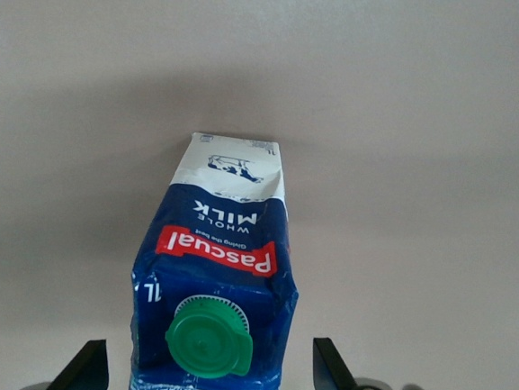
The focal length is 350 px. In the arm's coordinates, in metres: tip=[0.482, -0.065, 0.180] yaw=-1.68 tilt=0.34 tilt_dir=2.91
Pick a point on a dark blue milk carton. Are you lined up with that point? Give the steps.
Dark blue milk carton: pixel (216, 293)
Spot straight below the gripper: (210, 344)
Gap right in the image: about 0.004 m
Gap up in the image: about 0.036 m
Image right, in the arm's axes = (cos(yaw), sin(yaw)) = (cos(-1.68), sin(-1.68)) = (-0.109, -0.994)
Image up, in the arm's axes = (-sin(yaw), cos(yaw)) = (0.994, -0.109)
Move = gap right * image right + gap up * image up = 0.004 * (-0.109, -0.994) + 0.036 * (0.994, -0.109) = (0.035, -0.008) m
New position = tip + move = (0.482, -0.065) + (0.035, -0.008) = (0.517, -0.073) m
Distance to move = sqrt(0.035^2 + (-0.008)^2) = 0.036 m
Lined up (within 0.02 m)? 0.036 >= 0.02, so no
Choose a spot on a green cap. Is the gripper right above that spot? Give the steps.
Green cap: pixel (210, 342)
Spot straight below the gripper: (210, 344)
Gap right in the image: about 0.003 m
Gap up in the image: about 0.022 m
Image right, in the arm's axes = (cos(yaw), sin(yaw)) = (cos(-1.68), sin(-1.68)) = (-0.109, -0.994)
Image up, in the arm's axes = (-sin(yaw), cos(yaw)) = (0.994, -0.109)
Move = gap right * image right + gap up * image up = 0.003 * (-0.109, -0.994) + 0.022 * (0.994, -0.109) = (0.022, -0.005) m
New position = tip + move = (0.482, -0.065) + (0.022, -0.005) = (0.504, -0.070) m
Distance to move = sqrt(0.022^2 + (-0.005)^2) = 0.023 m
Lined up (within 0.02 m)? 0.023 >= 0.02, so no
